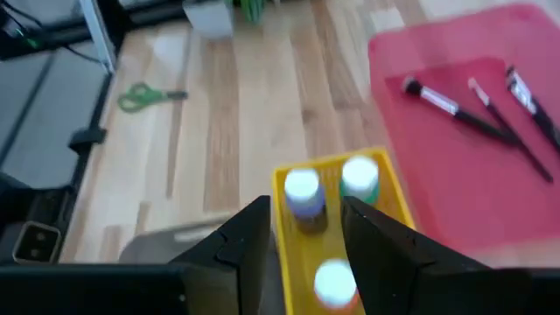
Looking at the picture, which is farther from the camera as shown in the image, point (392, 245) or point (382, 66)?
point (382, 66)

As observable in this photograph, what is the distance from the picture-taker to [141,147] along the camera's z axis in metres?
0.41

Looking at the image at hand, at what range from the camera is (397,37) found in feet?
1.11

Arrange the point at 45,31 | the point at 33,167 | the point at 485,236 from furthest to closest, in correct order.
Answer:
1. the point at 33,167
2. the point at 45,31
3. the point at 485,236

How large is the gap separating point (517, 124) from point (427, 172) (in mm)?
119

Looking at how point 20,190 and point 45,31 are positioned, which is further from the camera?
point 45,31

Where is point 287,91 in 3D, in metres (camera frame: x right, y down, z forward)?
(0.010, -0.096, 0.412)

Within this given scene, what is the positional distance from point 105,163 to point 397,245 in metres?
0.45

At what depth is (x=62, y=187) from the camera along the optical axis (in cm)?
39.1

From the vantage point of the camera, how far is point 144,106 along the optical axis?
0.45 m

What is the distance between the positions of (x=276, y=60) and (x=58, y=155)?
1.80 meters

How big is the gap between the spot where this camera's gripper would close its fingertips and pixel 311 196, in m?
0.11

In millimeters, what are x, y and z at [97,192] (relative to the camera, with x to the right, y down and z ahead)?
(-251, 48, 387)

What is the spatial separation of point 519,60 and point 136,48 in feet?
1.99

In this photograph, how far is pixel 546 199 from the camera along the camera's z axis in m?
0.28

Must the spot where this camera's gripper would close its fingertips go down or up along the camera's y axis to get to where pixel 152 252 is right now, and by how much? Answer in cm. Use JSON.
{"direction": "down", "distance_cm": 7.1}

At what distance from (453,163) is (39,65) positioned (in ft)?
9.56

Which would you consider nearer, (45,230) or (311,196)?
(311,196)

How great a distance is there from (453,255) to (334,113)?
327 millimetres

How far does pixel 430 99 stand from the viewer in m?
0.35

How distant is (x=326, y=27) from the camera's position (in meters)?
0.47

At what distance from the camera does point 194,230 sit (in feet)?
0.84

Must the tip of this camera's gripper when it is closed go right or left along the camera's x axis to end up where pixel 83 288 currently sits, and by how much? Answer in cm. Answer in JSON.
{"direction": "left", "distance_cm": 3.5}

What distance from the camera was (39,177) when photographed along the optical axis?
1612 millimetres

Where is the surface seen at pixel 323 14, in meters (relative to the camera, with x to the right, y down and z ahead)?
(0.073, -0.245, 0.483)

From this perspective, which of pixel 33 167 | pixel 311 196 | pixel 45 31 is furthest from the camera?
pixel 33 167

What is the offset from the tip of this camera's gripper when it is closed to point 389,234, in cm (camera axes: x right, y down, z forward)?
(1.7, 0.1, -3.7)
